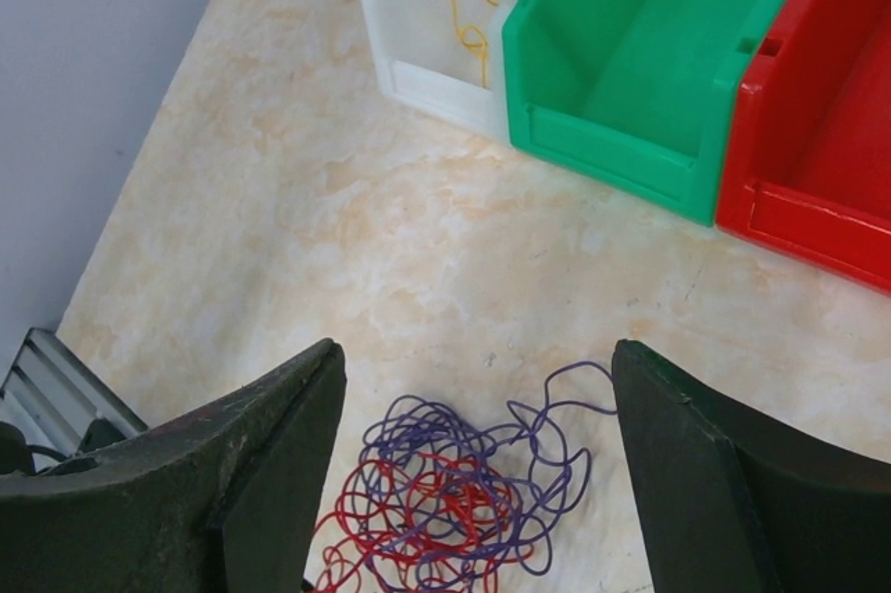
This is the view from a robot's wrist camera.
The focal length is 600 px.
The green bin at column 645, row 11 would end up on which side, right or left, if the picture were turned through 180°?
left
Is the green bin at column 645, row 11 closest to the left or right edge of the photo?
right
